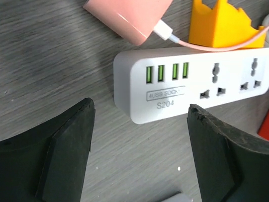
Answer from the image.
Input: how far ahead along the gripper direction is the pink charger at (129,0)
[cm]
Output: It's 3.9 cm.
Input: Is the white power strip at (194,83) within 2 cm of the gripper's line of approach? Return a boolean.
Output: False
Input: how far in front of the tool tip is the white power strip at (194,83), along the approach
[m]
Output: I'd say 0.027 m.
